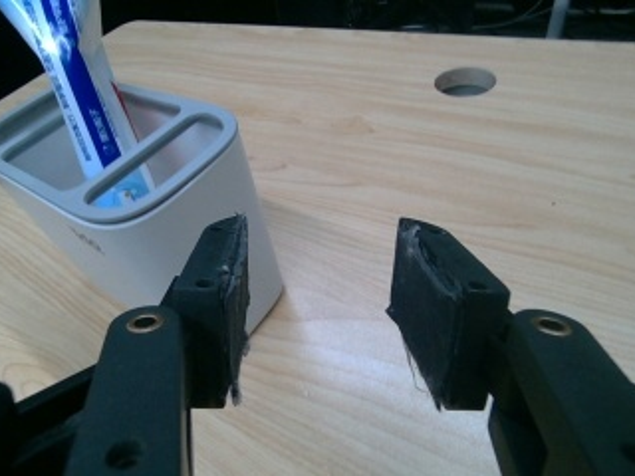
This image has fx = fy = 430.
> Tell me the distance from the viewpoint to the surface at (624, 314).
About 21.7 cm.
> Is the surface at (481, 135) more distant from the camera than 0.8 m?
No.
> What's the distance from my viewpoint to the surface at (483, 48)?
About 41.5 cm.
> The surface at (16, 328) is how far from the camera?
About 26.8 cm.
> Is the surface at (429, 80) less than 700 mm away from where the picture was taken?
Yes.
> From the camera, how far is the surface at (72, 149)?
About 22.4 cm.
